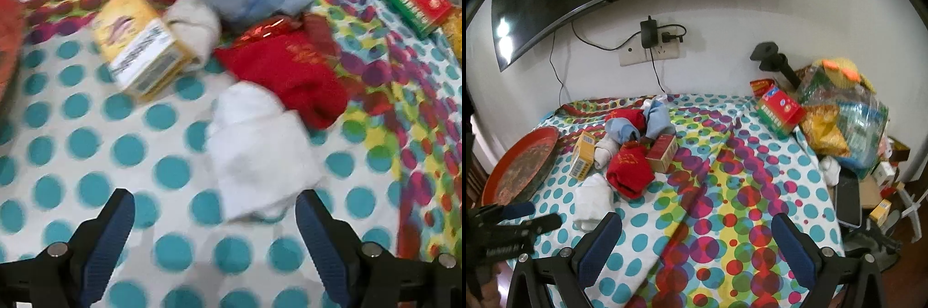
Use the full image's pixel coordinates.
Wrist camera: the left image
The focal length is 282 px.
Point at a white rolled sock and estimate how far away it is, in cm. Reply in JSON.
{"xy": [258, 152], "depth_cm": 15.9}
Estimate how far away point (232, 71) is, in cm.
22.3
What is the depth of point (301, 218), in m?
0.107
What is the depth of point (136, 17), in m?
0.193
